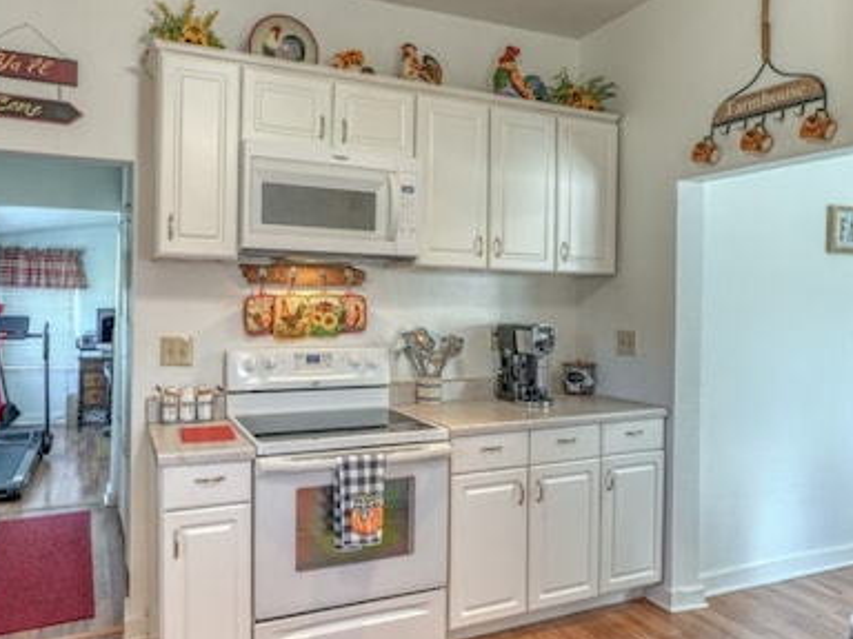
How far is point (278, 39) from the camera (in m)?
2.787
